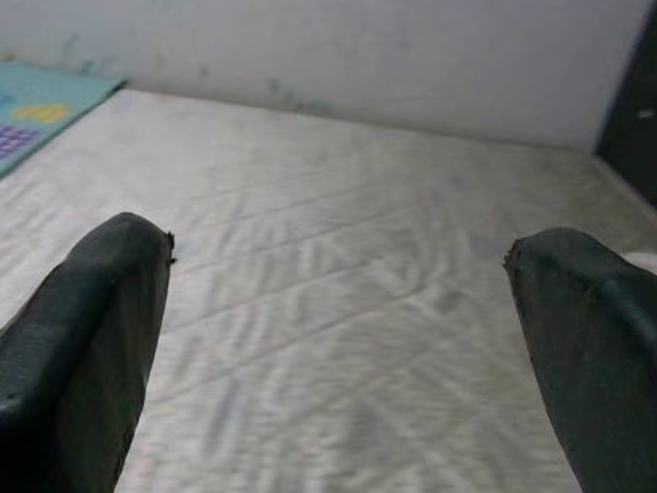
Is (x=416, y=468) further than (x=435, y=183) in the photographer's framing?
No

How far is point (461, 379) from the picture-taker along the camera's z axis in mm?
666

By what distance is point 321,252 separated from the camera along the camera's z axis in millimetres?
850

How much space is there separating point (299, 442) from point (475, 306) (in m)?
0.356

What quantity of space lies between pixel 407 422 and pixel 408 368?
8.2 centimetres

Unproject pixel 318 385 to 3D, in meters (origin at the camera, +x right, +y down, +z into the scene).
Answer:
(-0.013, 0.156, 0.618)

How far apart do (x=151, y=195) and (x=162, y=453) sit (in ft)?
1.685

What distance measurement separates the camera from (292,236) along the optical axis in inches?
34.47

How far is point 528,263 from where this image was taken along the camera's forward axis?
0.325 feet

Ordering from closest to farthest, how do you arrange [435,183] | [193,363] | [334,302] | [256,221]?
[193,363]
[334,302]
[256,221]
[435,183]

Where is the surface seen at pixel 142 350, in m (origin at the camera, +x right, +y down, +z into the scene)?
(-0.030, 0.017, 0.085)

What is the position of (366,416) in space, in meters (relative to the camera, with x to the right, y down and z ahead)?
(0.040, 0.182, 0.593)

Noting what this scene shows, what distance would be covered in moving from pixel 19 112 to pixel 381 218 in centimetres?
81.5

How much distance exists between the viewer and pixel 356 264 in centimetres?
83.6

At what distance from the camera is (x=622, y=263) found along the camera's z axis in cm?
8.2

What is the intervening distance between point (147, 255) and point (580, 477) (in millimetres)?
74

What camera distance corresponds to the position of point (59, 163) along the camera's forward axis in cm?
97.5

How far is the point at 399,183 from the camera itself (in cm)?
109.8

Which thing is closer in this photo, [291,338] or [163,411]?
[163,411]

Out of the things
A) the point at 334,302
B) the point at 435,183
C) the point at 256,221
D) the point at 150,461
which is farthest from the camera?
the point at 435,183

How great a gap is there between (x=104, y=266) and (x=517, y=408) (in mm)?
643

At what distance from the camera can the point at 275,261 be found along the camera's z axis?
811 millimetres

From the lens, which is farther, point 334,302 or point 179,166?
point 179,166
